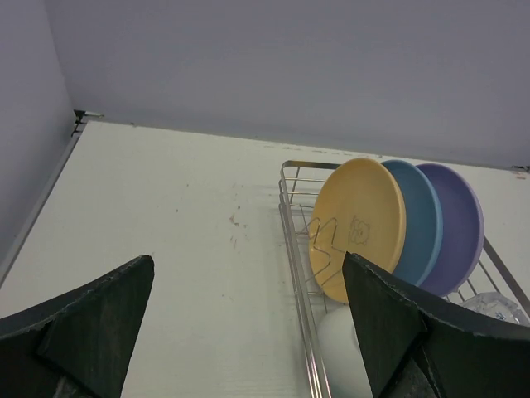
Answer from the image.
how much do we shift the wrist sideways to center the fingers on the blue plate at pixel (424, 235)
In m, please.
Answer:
Estimate: 0.194 m right.
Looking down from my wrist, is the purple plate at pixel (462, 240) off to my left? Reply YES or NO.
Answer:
NO
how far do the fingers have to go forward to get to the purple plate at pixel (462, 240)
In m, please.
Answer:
0.149 m from the fingertips.
